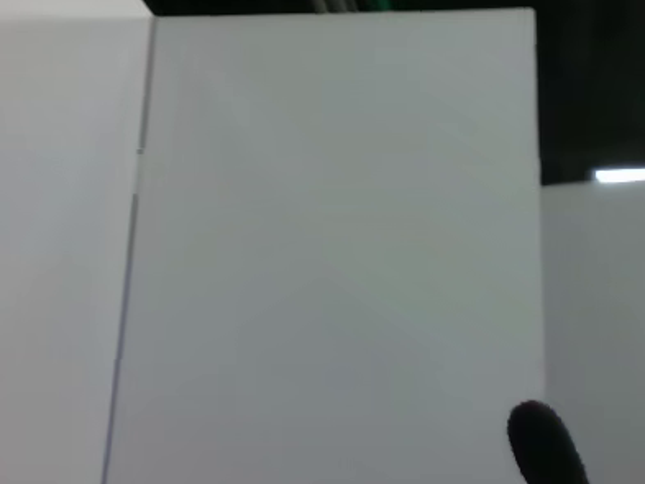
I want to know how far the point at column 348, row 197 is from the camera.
0.930 m.
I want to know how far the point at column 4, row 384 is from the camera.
0.693 m.
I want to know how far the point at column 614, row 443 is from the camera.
1.374 m.
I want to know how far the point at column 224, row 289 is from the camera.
0.898 m.
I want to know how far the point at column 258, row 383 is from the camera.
0.875 m.
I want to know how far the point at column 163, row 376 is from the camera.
0.874 m.
